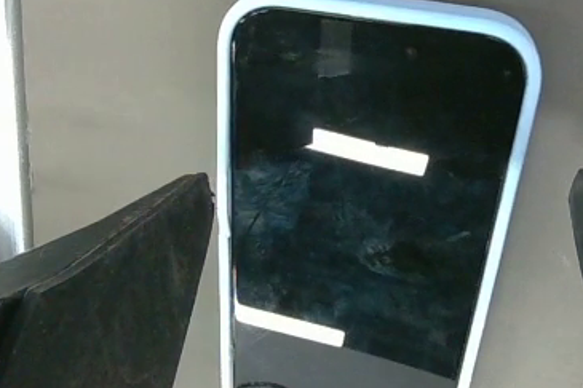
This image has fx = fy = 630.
Q: So how far away from us is the phone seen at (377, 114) in this picture? Spell it out.
A: six inches
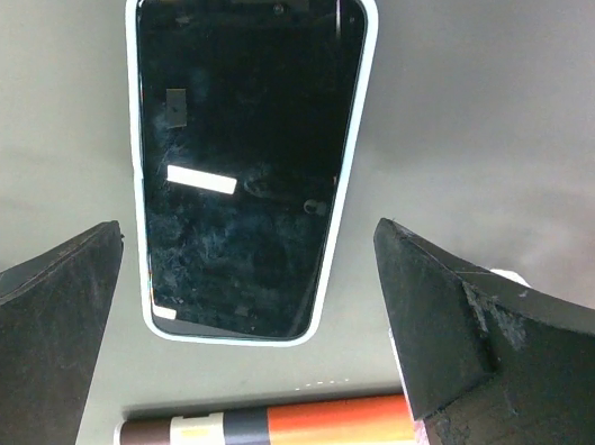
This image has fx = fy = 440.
Q: So how far away from us is the phone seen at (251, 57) in this picture? Spell it out.
A: six inches
